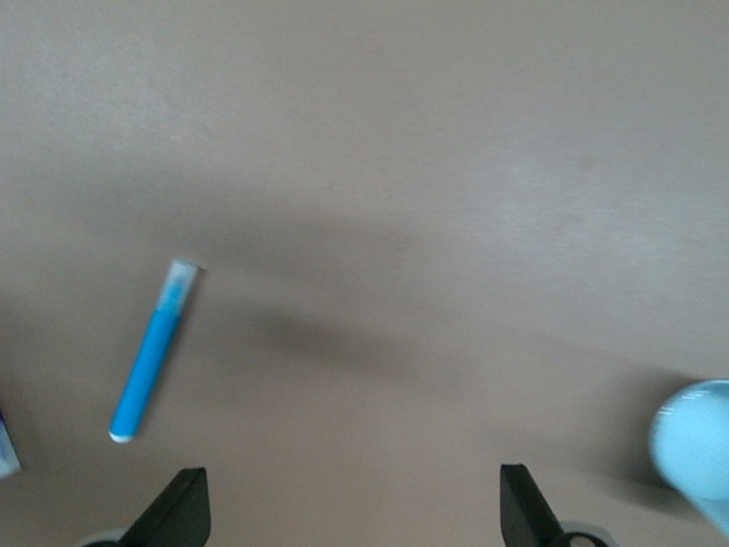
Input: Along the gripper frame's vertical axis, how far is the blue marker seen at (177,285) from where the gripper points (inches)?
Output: 1.9 inches up
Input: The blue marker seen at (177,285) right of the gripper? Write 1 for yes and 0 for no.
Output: 0
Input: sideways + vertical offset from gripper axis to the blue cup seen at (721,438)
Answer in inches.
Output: 8.8 inches right, 1.9 inches down
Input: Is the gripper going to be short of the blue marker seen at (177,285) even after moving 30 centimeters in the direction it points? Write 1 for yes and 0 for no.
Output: 0
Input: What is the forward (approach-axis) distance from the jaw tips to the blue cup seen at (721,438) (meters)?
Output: about 0.140 meters
